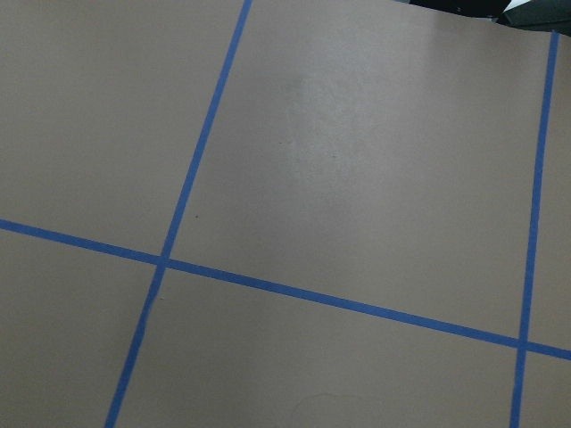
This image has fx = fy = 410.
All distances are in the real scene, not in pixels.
* **the point at (307, 386) / the point at (179, 378) distance:** 13 cm.
* **the point at (426, 308) distance from viewpoint:** 45 cm.
* **straight-line distance the point at (365, 338) to the point at (448, 341):** 9 cm.
